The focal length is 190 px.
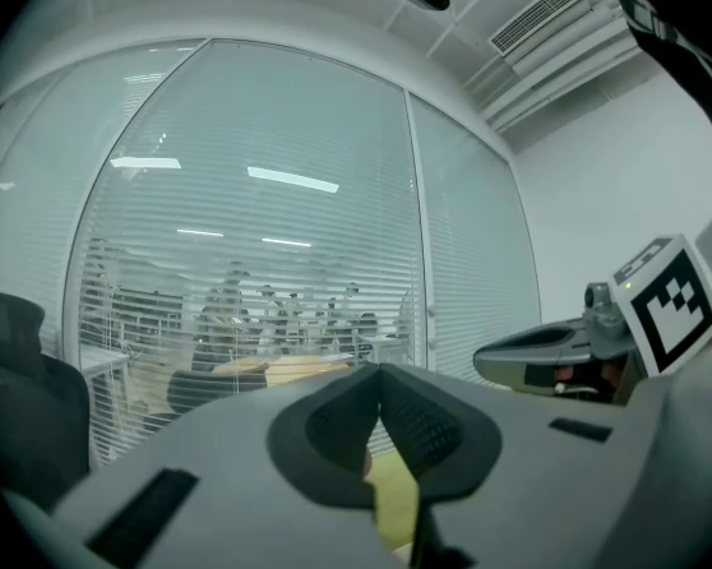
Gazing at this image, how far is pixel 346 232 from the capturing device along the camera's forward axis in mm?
527

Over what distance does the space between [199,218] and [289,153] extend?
1.003 ft

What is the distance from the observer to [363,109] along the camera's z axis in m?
0.611

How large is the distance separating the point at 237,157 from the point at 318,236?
0.327 metres

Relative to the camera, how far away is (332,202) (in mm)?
521

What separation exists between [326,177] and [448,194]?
20.51 inches

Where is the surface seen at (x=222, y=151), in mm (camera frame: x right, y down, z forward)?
(-382, -361, 414)

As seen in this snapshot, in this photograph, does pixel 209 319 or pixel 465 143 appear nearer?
pixel 209 319

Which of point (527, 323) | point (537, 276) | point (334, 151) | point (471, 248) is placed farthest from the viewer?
point (537, 276)

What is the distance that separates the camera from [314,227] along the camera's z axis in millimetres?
495

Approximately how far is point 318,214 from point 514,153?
6.318ft

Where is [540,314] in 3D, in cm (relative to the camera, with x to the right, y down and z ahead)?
(121.8, 22.4, 95.2)

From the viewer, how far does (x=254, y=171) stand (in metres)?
0.447

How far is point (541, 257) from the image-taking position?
3.247ft

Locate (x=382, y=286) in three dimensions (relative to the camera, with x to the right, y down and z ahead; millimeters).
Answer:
(75, 6, 547)

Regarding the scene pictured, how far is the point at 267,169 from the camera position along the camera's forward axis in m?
0.460

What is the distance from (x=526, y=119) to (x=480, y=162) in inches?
47.00

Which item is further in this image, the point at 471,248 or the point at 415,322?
the point at 471,248

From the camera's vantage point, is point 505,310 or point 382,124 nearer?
point 382,124

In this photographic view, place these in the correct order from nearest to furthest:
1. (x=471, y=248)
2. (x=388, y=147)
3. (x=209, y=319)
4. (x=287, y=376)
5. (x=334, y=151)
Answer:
(x=209, y=319) < (x=287, y=376) < (x=334, y=151) < (x=388, y=147) < (x=471, y=248)

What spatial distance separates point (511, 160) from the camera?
1.118 m

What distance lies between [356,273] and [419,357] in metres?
0.324

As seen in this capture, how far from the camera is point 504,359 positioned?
0.121 m
